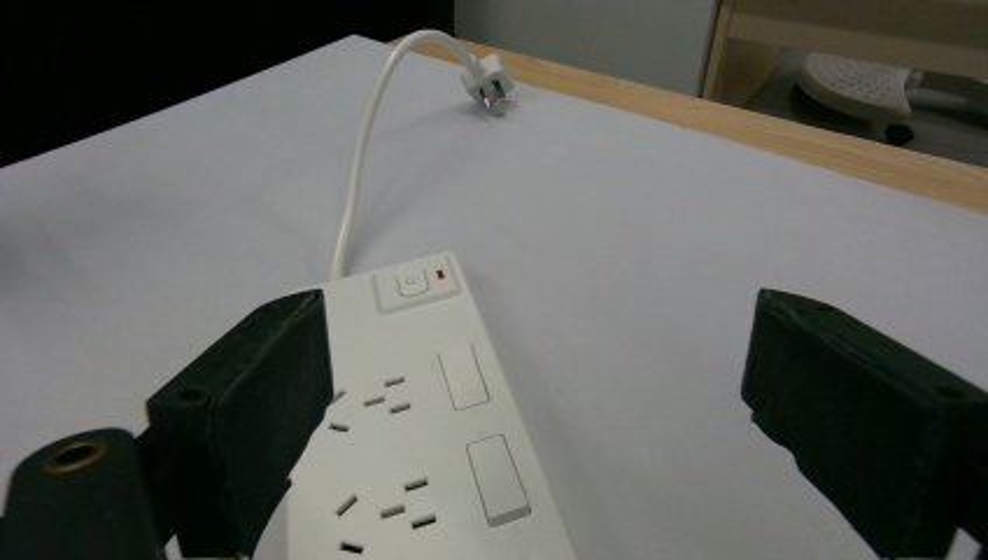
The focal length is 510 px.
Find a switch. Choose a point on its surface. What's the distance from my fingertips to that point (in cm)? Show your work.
Where the fingertips would meet: pixel (533, 309), depth: about 11.2 cm
Switch: pixel (495, 472), depth: about 16.9 cm
Ahead = object depth - fingertip depth = 16.9 - 11.2 = 5.7 cm
Right of the fingertips: about -0.8 cm
Down from the fingertips: about 5.8 cm
Straight-line distance = sqrt(ahead^2 + right^2 + down^2) = sqrt(5.7^2 + (-0.8)^2 + 5.8^2) = 8.2 cm
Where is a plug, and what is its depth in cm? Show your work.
Location: (488, 82)
Opposite edges: (472, 63), (505, 96)
Size in pixels = sqrt((505 - 472)^2 + (96 - 63)^2) = 47 px
Real size: about 3.5 cm
Distance from the camera = focal length * real size / size in pixels = 510 * 3.5 / 47 = 38.0 cm
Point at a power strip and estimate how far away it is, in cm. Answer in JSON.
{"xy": [420, 481], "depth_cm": 17.0}
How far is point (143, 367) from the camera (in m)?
0.244
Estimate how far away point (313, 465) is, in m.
0.176
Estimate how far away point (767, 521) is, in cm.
17.4
